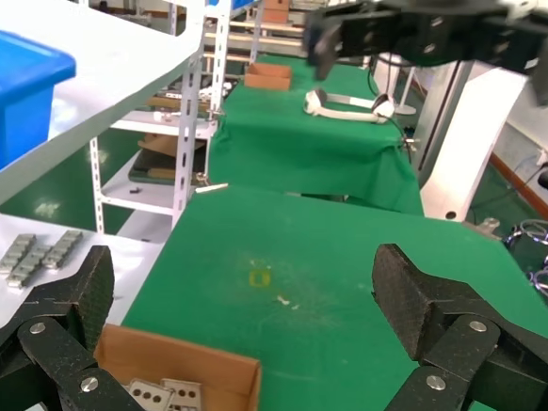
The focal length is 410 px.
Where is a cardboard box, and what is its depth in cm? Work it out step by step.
Position in the image: (266, 75)
Endpoints: (246, 74), (290, 78)
Size in pixels = sqrt((290 - 246)^2 + (78 - 74)^2) = 44 px
Real size ≈ 18.1 cm
Depth = focal length * real size / size in pixels = 410 * 18.1 / 44 = 168.7 cm
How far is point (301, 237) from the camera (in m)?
0.732
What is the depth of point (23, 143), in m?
0.283
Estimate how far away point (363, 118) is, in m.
1.347
